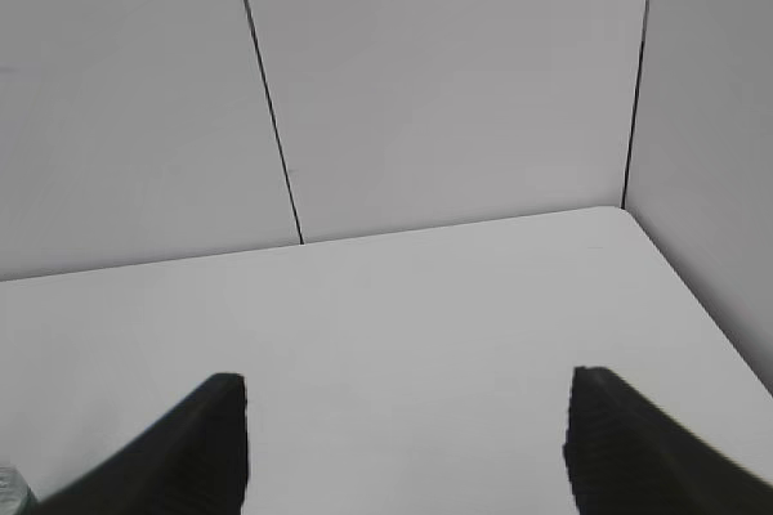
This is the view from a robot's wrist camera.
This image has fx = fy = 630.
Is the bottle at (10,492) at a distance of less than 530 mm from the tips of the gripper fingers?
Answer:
yes
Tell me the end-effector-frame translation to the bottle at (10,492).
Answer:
231 mm left, 192 mm down, 197 mm forward
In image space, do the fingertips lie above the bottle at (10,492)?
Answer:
yes
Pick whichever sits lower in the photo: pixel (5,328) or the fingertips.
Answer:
the fingertips
